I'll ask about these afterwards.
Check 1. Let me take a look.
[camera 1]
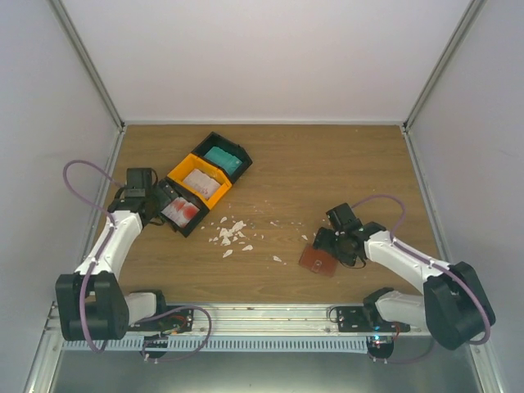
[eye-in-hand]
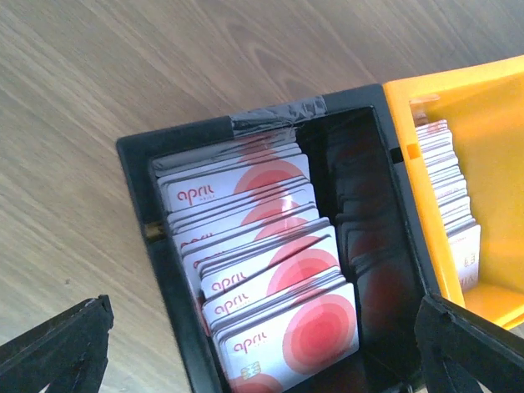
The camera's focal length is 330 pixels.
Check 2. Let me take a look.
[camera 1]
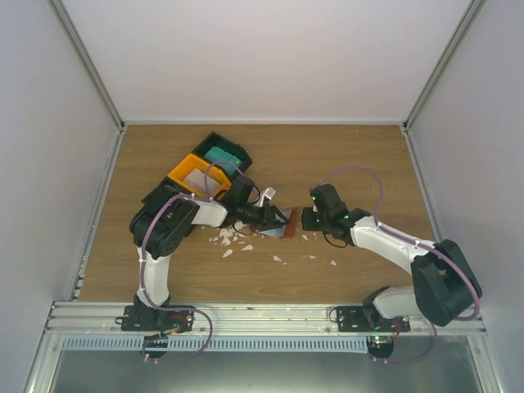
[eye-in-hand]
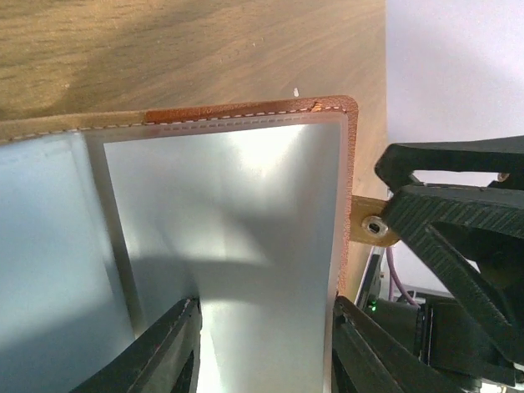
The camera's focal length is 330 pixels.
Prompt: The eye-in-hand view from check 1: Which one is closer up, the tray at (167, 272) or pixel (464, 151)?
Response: tray at (167, 272)

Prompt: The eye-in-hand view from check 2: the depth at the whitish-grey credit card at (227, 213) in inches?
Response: 3.4

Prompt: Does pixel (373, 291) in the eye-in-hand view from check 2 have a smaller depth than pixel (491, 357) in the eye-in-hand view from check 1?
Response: No

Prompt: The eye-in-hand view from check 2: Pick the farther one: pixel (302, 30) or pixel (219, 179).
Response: pixel (302, 30)

